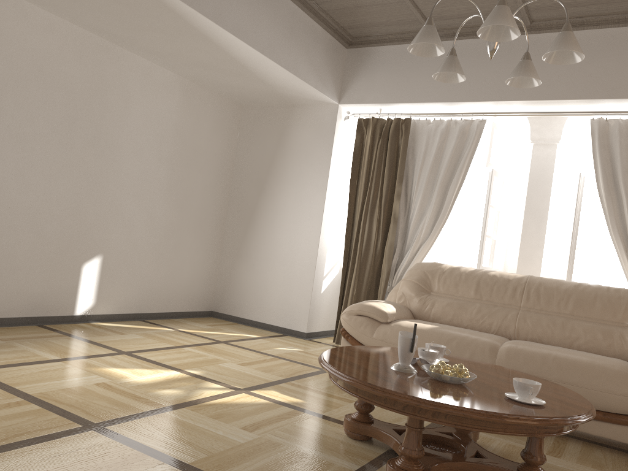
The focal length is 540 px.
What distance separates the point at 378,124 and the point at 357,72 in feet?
1.80

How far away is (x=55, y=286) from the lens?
4240 mm

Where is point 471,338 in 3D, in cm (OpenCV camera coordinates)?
(97, 63, 333)

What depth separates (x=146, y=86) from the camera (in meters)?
4.79

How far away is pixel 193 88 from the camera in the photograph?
208 inches

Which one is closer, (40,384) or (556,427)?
(556,427)

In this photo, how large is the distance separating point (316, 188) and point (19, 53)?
8.91 ft

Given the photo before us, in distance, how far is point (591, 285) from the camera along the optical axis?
3.67 m

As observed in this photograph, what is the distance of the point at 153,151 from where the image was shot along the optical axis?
194 inches

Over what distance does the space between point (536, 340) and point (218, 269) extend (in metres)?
3.40

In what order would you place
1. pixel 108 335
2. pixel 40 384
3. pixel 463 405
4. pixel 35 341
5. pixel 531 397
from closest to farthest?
pixel 463 405
pixel 531 397
pixel 40 384
pixel 35 341
pixel 108 335

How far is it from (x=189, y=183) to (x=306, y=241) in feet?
4.23

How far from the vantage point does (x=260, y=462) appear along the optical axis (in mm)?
2131

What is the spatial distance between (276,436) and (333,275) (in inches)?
126

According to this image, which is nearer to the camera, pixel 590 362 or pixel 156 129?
pixel 590 362

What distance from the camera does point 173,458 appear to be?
2.05 metres

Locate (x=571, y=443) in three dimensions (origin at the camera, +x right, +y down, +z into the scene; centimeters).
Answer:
(142, 115, 299)

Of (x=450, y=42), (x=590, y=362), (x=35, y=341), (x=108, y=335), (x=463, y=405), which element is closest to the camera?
(x=463, y=405)

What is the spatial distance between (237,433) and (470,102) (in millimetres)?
3466

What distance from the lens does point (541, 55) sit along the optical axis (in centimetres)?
439

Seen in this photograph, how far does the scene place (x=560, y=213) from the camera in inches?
198

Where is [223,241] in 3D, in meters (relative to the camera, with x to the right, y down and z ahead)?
(-0.98, 0.06, 5.87)

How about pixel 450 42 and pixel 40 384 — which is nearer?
pixel 40 384
